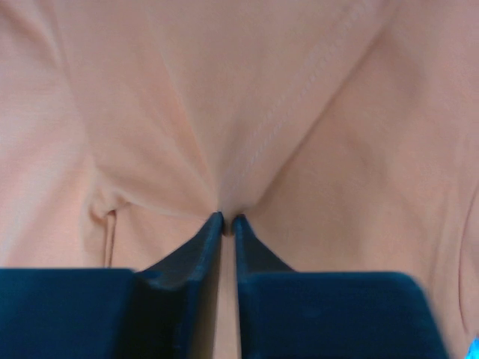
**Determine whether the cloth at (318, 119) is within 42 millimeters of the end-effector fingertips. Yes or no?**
No.

